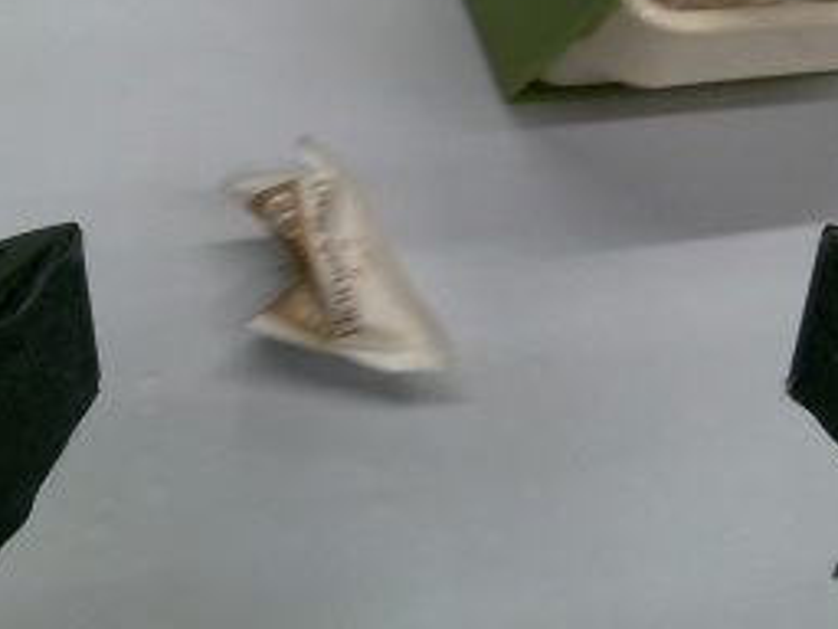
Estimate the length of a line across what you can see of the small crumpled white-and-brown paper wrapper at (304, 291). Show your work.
Actual size ≈ 3.7 cm
Edge pixels: (250, 322), (384, 247)
Size in pixels = √((384 - 250)² + (322 - 247)²) = 154 px
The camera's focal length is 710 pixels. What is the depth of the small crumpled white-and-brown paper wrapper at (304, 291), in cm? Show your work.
Depth = focal length × actual size / size in pixels = 710 × 3.7 / 154 = 17.1 cm
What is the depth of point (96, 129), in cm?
20.4
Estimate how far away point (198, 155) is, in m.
0.202
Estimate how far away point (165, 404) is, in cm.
16.3
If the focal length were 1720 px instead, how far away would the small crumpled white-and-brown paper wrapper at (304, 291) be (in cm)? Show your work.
Depth = focal length × actual size / size in pixels = 1720 × 3.7 / 154 = 41.3 cm
